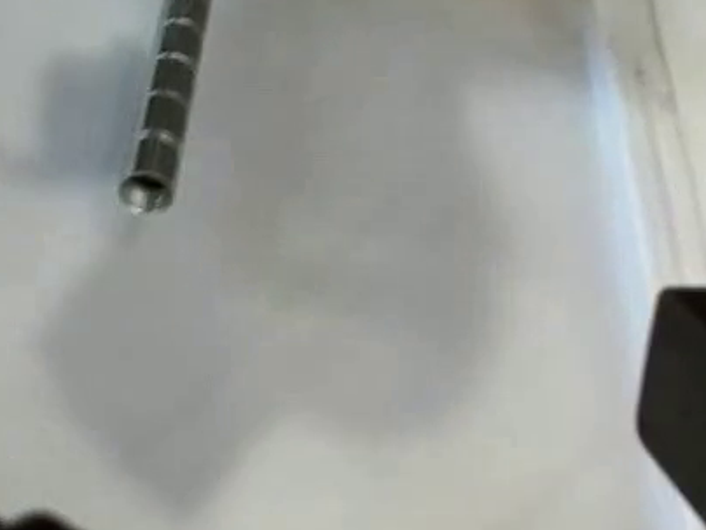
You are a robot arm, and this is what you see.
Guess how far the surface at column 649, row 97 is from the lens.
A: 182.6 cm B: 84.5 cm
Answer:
B
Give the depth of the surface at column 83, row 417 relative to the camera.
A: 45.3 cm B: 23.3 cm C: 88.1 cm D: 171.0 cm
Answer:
A
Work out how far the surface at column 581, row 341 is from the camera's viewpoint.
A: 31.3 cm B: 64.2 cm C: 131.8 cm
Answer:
B
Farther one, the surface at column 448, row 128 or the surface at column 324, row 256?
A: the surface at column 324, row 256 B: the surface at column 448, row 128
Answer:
B
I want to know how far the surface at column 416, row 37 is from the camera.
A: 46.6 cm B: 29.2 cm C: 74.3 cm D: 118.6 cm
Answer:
C
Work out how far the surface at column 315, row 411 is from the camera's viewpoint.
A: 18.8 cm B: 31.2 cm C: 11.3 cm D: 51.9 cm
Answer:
D
